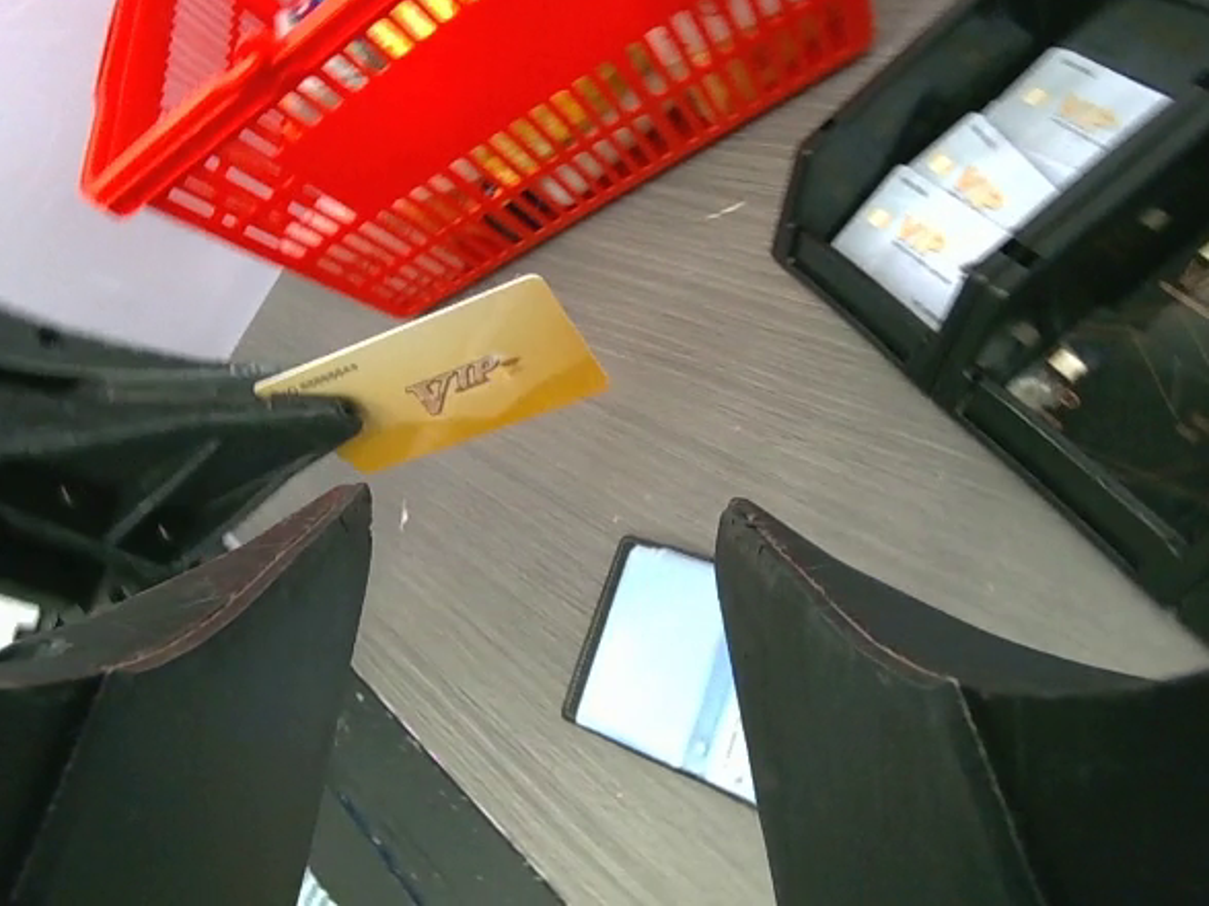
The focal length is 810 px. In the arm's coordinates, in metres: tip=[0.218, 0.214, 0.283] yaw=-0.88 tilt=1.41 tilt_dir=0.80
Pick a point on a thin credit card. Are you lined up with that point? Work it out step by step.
Thin credit card: at (1070, 109)
Where the gripper would land if it went straight down: (878, 706)
Error right in the picture ≈ 0.141 m
Error up in the picture ≈ 0.252 m
Picture right, in the arm's axes = (cos(yaw), sin(yaw)) = (cos(-0.88), sin(-0.88)) = (0.637, -0.771)
Picture up, in the arm's axes = (-sin(yaw), cos(yaw)) = (0.771, 0.637)
Move = error right × picture right + error up × picture up = 0.141 × (0.637, -0.771) + 0.252 × (0.771, 0.637) = (0.284, 0.052) m
Goal = tip + move = (0.218, 0.214) + (0.284, 0.052) = (0.502, 0.266) m
Length of the move = √(0.284² + 0.052²) = 0.289 m
Lined up (within 0.02 m)? 0.289 ≥ 0.02, so no
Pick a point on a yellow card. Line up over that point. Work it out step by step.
Yellow card: at (498, 360)
Where the gripper would land if it went straight down: (878, 706)
Error right in the picture ≈ -0.031 m
Error up in the picture ≈ 0.057 m
Picture right, in the arm's axes = (cos(yaw), sin(yaw)) = (cos(-0.88), sin(-0.88)) = (0.637, -0.771)
Picture up, in the arm's axes = (-sin(yaw), cos(yaw)) = (0.771, 0.637)
Move = error right × picture right + error up × picture up = -0.031 × (0.637, -0.771) + 0.057 × (0.771, 0.637) = (0.024, 0.060) m
Goal = tip + move = (0.218, 0.214) + (0.024, 0.060) = (0.242, 0.274) m
Length of the move = √(0.024² + 0.060²) = 0.065 m
Lined up already (within 0.02 m)? 0.065 ≥ 0.02, so no
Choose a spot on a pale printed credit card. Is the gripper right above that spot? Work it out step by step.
Pale printed credit card: at (973, 165)
Where the gripper would land if it went straight down: (878, 706)
Error right in the picture ≈ 0.096 m
Error up in the picture ≈ 0.235 m
Picture right, in the arm's axes = (cos(yaw), sin(yaw)) = (cos(-0.88), sin(-0.88)) = (0.637, -0.771)
Picture up, in the arm's axes = (-sin(yaw), cos(yaw)) = (0.771, 0.637)
Move = error right × picture right + error up × picture up = 0.096 × (0.637, -0.771) + 0.235 × (0.771, 0.637) = (0.242, 0.076) m
Goal = tip + move = (0.218, 0.214) + (0.242, 0.076) = (0.460, 0.290) m
Length of the move = √(0.242² + 0.076²) = 0.254 m
Lined up (within 0.02 m)? 0.254 ≥ 0.02, so no
